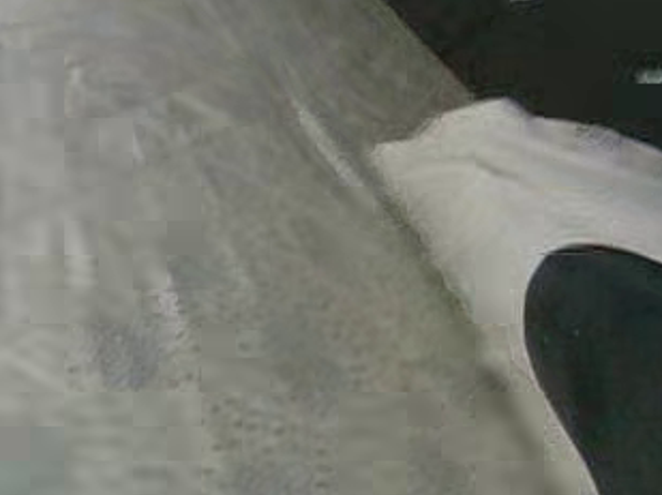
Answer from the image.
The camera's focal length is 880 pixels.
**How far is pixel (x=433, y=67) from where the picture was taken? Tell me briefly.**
Estimated at 137.5 centimeters.

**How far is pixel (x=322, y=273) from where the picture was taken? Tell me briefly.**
Estimated at 80.3 centimeters.

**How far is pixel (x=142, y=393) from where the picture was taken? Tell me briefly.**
Estimated at 59.3 centimeters.

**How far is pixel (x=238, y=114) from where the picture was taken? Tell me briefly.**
Estimated at 100.3 centimeters.

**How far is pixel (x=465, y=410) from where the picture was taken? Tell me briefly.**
Estimated at 72.3 centimeters.

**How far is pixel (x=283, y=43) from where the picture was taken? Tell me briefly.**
Estimated at 124.3 centimeters.

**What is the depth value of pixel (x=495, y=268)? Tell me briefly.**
The depth is 75.6 centimeters.

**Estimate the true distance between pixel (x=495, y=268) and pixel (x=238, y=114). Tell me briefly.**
The distance is about 38.6 centimeters.

